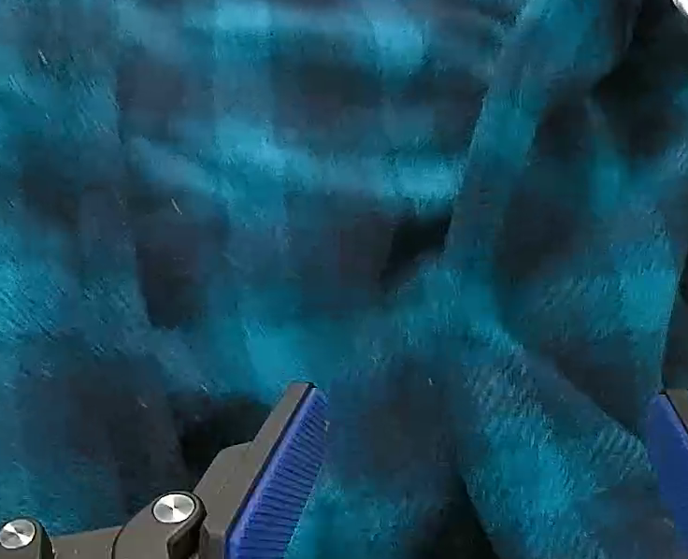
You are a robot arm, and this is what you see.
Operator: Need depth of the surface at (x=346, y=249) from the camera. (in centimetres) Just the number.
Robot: 15.6
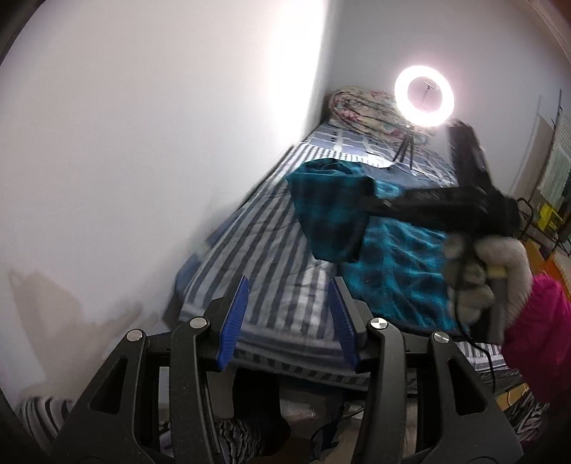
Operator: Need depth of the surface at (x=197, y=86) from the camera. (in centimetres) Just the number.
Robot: 21.0
